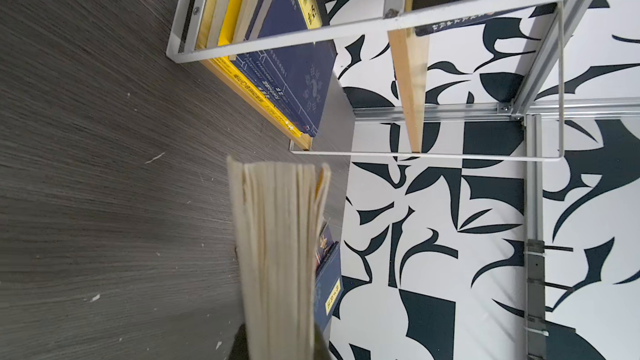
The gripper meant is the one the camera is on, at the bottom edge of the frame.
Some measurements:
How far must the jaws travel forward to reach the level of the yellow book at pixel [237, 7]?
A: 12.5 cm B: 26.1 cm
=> B
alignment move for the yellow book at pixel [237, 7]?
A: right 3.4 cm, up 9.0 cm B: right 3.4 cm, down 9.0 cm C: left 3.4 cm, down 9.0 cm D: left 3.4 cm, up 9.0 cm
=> D
